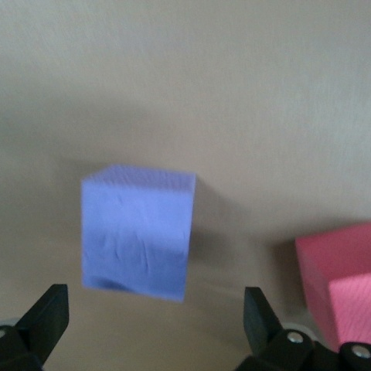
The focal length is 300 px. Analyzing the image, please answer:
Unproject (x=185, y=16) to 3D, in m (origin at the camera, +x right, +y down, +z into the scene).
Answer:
(0.000, -0.106, 0.187)

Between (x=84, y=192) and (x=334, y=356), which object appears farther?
(x=84, y=192)

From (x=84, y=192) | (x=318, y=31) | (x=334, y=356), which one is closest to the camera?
(x=334, y=356)

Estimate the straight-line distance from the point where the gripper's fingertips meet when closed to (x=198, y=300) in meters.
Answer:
0.08

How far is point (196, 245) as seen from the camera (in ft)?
0.72

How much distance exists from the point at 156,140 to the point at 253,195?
77 millimetres

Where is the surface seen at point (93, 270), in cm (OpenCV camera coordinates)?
(-5.1, 4.7, 16.4)

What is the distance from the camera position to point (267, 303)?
13.0cm

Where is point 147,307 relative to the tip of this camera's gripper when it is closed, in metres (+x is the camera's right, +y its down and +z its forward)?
(-0.014, 0.032, 0.071)

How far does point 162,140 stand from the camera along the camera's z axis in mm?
205

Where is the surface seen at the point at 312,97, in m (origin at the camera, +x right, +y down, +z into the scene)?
(0.081, -0.057, 0.194)

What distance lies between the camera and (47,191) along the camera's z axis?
218mm

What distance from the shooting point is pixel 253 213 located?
0.21m

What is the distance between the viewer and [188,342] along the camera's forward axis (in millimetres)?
239

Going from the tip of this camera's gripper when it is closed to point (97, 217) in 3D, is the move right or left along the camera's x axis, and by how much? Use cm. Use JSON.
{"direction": "left", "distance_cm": 3.1}

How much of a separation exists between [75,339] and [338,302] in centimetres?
20.5

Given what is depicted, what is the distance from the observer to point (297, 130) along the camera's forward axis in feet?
0.65

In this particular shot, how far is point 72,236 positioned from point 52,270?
3.6cm

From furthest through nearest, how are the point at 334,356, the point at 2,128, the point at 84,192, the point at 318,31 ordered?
the point at 2,128 > the point at 318,31 > the point at 84,192 > the point at 334,356

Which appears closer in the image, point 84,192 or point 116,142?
point 84,192

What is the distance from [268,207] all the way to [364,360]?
0.12 m

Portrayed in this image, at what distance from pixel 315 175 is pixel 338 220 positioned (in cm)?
3.7

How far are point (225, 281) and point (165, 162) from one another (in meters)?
0.10

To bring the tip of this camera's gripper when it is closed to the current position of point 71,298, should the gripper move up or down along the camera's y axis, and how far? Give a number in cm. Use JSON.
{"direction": "down", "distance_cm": 2.8}

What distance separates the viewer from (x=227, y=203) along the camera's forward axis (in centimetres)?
21.2

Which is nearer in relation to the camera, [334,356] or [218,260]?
[334,356]

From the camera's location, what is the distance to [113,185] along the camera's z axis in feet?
0.51
